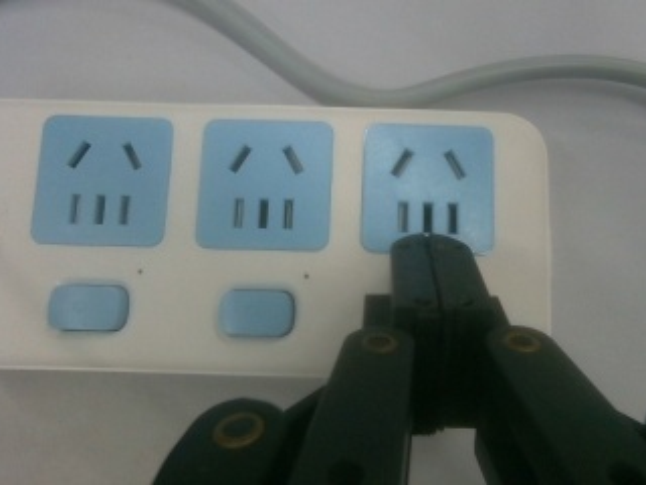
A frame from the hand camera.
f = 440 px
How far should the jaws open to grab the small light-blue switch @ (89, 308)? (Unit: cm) My estimate is 1.1 cm.
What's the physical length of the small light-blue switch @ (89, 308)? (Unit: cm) It's about 1.9 cm long.
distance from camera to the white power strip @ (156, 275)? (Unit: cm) Looks like 11.1 cm.
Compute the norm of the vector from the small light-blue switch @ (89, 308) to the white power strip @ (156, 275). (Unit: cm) It's about 1.7 cm.
